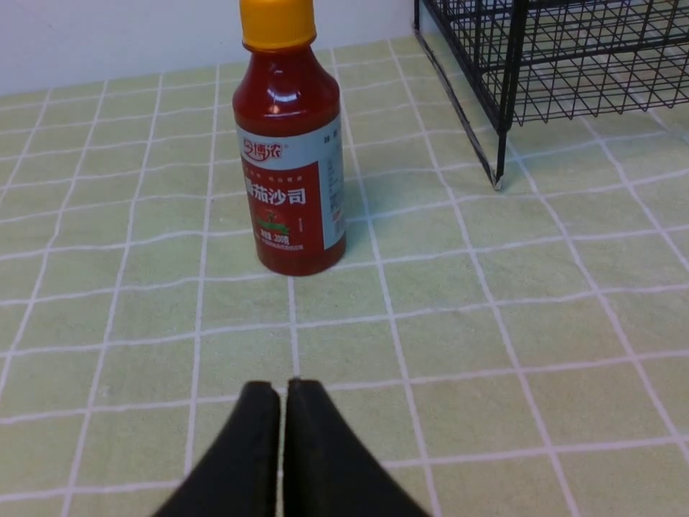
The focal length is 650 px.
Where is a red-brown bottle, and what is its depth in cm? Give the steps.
Pixel: (291, 151)
Opposite edges: (238, 139), (341, 135)
Span in the image = sqrt((341 - 238)^2 + (139 - 135)^2) = 103 px
Actual span ≈ 4.8 cm
Distance = focal length * actual span / span in the image = 650 * 4.8 / 103 = 30.3 cm
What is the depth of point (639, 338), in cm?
29.1
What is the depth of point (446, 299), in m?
0.323
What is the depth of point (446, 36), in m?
0.440
